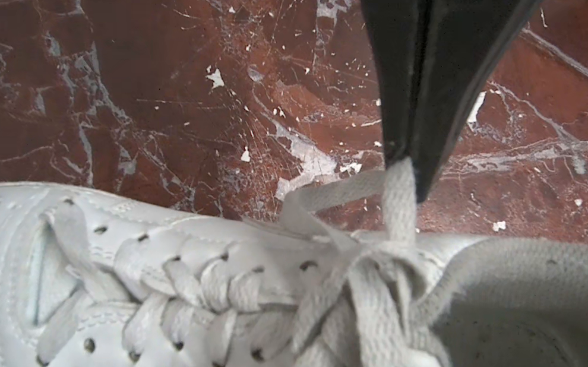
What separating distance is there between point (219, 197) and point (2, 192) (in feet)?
0.310

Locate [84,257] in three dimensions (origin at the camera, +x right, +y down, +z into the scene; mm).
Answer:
(-57, 19, 106)

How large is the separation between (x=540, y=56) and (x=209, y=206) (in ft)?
0.803

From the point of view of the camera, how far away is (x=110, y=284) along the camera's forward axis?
0.354 feet

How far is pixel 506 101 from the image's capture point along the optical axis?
26.2 centimetres

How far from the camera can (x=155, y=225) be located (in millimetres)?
119

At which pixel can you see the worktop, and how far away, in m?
(22,35), 0.225 m

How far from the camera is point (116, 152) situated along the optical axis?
8.04 inches

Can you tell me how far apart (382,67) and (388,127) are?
14 millimetres

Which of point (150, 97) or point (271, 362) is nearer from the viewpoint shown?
point (271, 362)

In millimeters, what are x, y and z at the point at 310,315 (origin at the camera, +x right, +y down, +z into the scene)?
(3, 25, 80)

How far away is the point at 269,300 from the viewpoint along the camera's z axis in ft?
0.296

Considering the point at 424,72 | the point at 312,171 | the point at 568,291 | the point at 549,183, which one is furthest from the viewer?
the point at 549,183

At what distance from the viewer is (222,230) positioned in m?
0.117

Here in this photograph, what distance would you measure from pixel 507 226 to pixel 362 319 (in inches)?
7.10

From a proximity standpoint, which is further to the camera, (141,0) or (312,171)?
(141,0)

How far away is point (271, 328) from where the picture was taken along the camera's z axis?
0.091 meters

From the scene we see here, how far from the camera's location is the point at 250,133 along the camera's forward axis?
222mm

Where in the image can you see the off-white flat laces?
(329, 344)
